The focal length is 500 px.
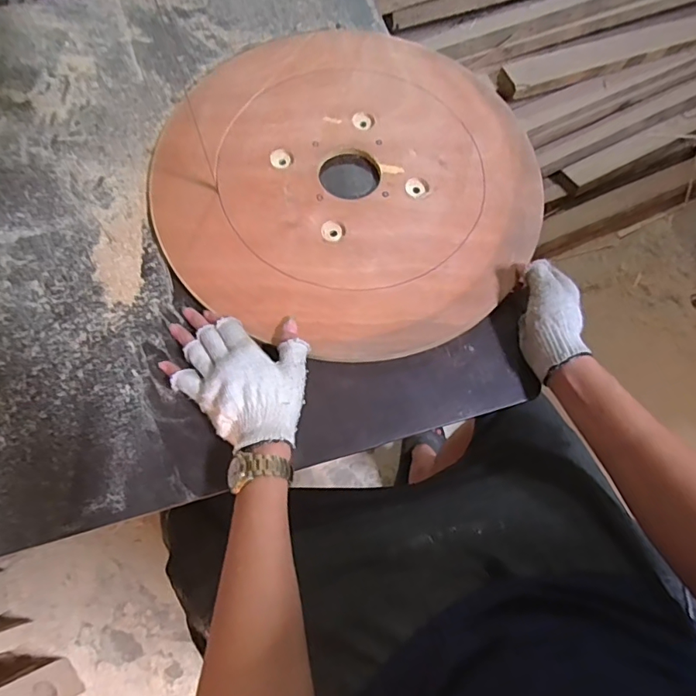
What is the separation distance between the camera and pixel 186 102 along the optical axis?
0.656 metres

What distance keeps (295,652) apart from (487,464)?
308 mm

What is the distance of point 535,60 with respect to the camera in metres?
1.345

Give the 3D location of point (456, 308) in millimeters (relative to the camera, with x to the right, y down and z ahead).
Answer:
(126, -46, 572)

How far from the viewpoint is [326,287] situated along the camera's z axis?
0.576 meters

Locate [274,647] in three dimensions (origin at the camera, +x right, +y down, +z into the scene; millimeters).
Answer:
(-54, 220, 365)

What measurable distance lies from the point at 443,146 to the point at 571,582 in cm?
52.2

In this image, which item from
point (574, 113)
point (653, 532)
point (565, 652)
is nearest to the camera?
point (565, 652)

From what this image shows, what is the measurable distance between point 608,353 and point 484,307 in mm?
968

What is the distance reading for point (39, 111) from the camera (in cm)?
64.4

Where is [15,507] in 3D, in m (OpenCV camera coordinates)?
(-0.331, 0.159, 0.494)

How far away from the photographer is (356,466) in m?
1.247

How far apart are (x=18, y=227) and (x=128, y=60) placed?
0.927 ft

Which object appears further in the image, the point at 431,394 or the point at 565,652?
the point at 431,394

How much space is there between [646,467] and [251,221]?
0.488m

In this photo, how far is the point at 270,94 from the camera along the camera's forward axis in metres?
0.660

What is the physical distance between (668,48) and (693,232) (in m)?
0.564

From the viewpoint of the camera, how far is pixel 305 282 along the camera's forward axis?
1.894 ft

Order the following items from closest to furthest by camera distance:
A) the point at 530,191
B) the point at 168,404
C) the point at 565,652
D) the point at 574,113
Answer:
the point at 565,652
the point at 168,404
the point at 530,191
the point at 574,113

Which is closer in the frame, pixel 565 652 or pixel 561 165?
pixel 565 652

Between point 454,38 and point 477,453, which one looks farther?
point 454,38

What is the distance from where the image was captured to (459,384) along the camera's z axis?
0.555m

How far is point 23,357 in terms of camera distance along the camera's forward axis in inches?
21.30
